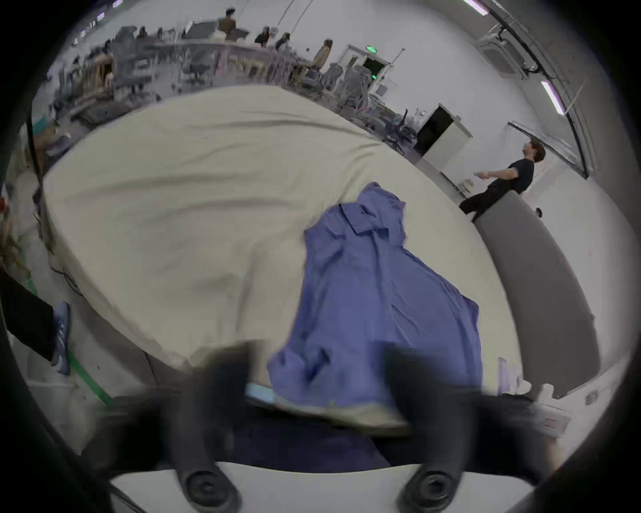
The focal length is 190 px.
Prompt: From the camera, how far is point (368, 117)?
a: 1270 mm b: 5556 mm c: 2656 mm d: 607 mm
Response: c: 2656 mm

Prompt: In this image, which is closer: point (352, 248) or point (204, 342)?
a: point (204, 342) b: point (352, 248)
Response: a: point (204, 342)

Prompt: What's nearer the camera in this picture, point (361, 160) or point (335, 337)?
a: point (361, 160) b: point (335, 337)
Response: b: point (335, 337)

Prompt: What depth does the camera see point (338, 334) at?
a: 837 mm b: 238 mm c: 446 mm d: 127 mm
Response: b: 238 mm

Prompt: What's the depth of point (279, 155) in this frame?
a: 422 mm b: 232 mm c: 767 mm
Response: a: 422 mm

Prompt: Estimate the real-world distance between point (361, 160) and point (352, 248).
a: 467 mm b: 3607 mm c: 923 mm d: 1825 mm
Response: a: 467 mm

